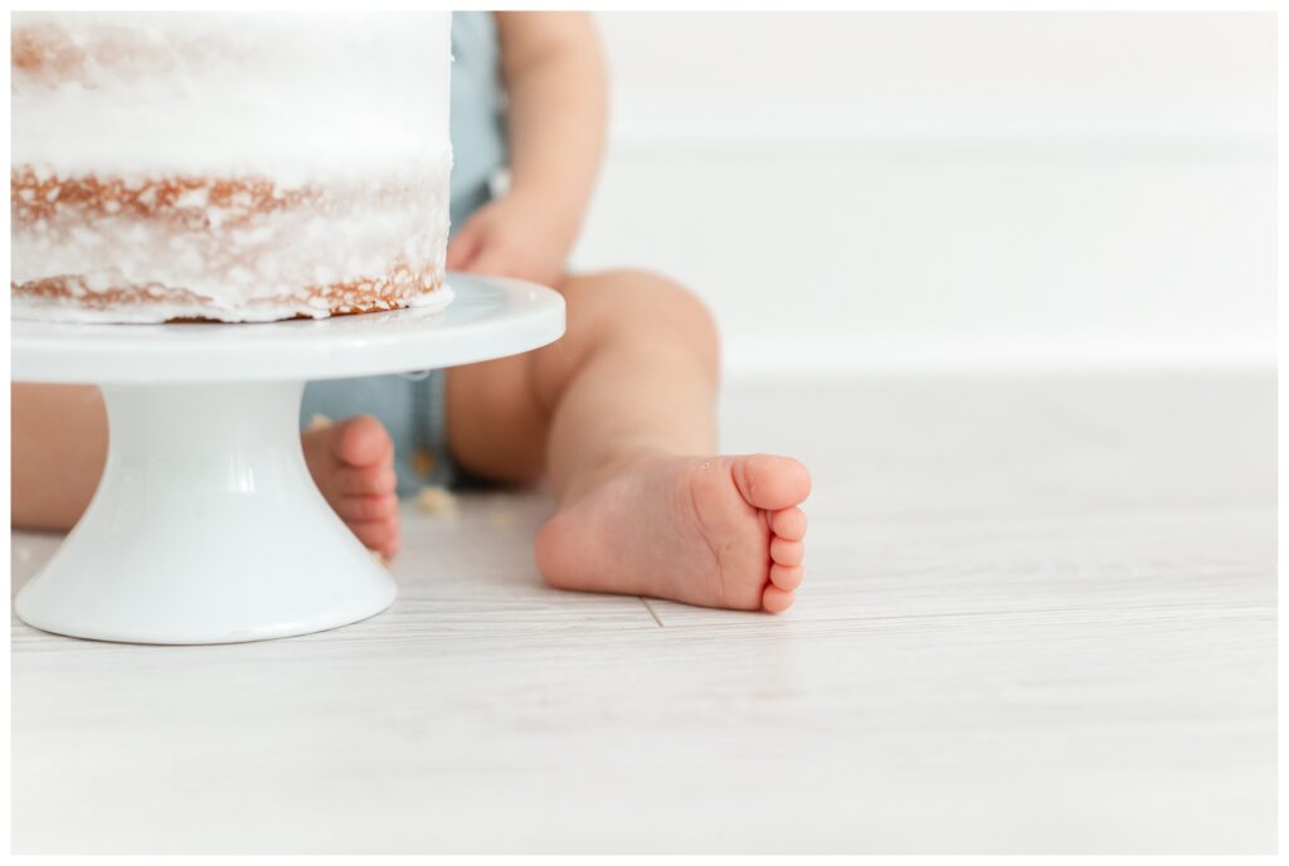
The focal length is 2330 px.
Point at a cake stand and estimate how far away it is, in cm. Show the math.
Pixel: (237, 465)
Opposite edges: (16, 611), (524, 282)
Size in the image = √((524 - 16)² + (611 - 282)²) = 605 px
Physical size ≈ 22.2 cm
Depth = focal length · physical size / size in the image = 2330 · 22.2 / 605 = 85.5 cm
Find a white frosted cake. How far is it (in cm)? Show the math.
Pixel: (227, 164)
Opposite edges: (14, 171), (447, 156)
Size in the image = √((447 - 14)² + (171 - 156)²) = 433 px
Physical size ≈ 14.8 cm
Depth = focal length · physical size / size in the image = 2330 · 14.8 / 433 = 79.6 cm
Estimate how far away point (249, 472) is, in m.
0.870
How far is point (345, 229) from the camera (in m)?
0.812
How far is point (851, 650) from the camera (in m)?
0.847
